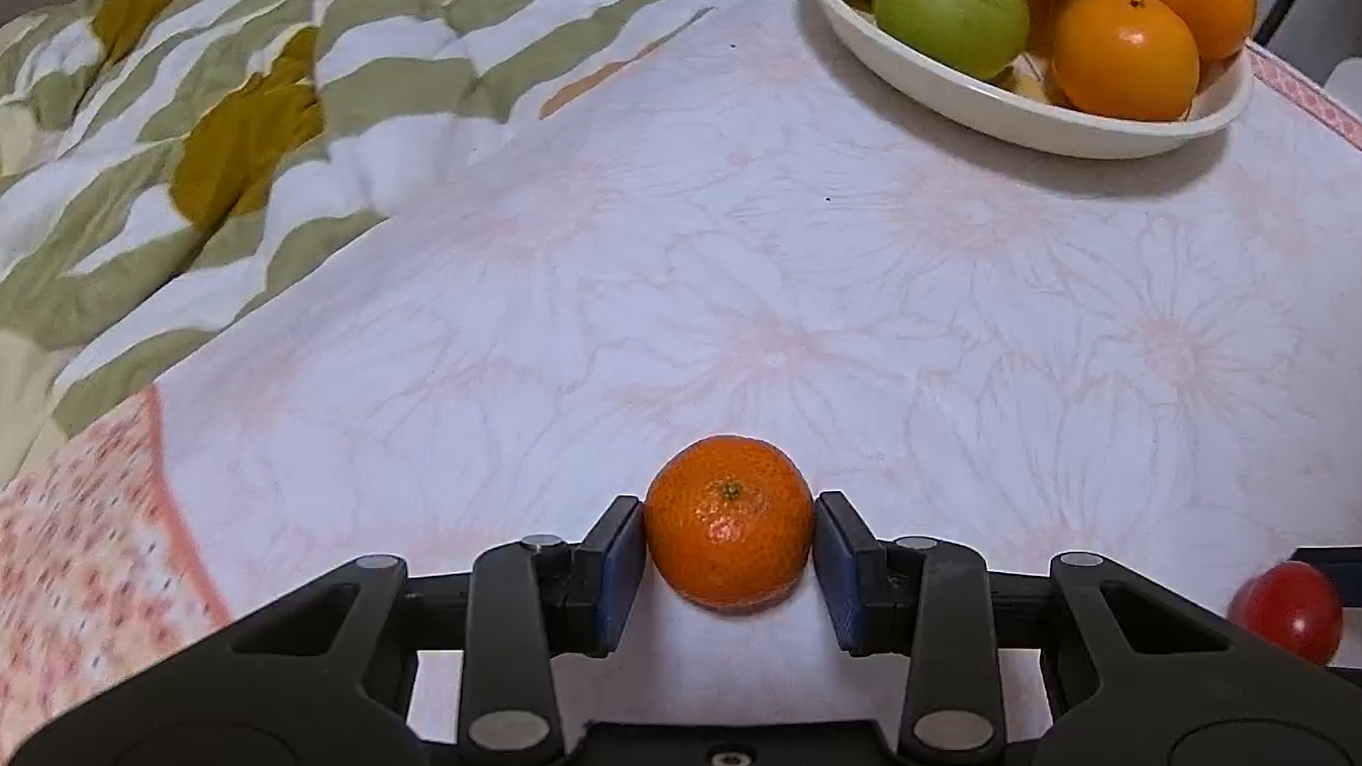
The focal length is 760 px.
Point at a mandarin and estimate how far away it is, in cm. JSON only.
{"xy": [730, 520], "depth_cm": 13.7}
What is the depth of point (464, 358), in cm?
20.0
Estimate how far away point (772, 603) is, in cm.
16.6
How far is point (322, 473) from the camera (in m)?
0.179
